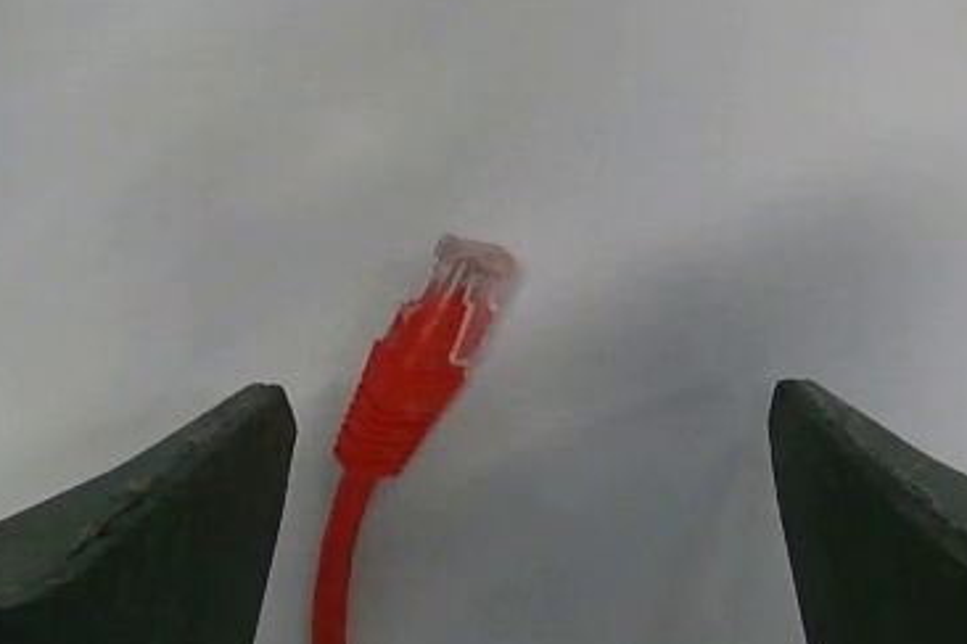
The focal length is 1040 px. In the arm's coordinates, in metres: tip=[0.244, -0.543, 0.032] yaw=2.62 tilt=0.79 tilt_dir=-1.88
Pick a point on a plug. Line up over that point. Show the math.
Plug: pixel (421, 357)
Spot straight below the gripper: (546, 393)
Offset right in the picture ~ -0.017 m
Offset up in the picture ~ 0.008 m
Picture right, in the arm's axes = (cos(yaw), sin(yaw)) = (cos(2.62), sin(2.62)) = (-0.867, 0.498)
Picture up, in the arm's axes = (-sin(yaw), cos(yaw)) = (-0.498, -0.867)
Move = offset right * picture right + offset up * picture up = -0.017 * (-0.867, 0.498) + 0.008 * (-0.498, -0.867) = (0.011, -0.015) m
New position = tip + move = (0.244, -0.543) + (0.011, -0.015) = (0.255, -0.558) m
Length of the move = sqrt(0.011**2 + (-0.015)**2) = 0.019 m
Already lined up (within 0.02 m)? 0.019 < 0.02, so yes
